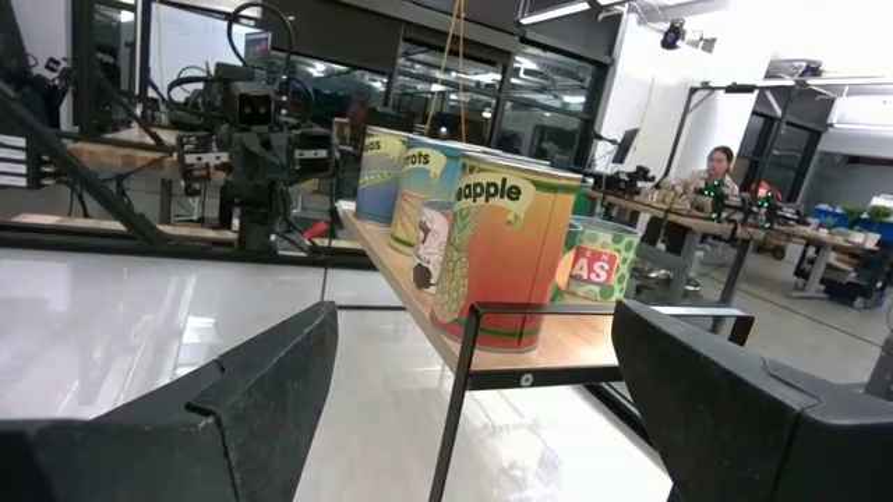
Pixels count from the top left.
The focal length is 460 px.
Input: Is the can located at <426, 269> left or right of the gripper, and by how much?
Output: 2.8 centimeters to the left.
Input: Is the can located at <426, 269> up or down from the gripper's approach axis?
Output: Down.
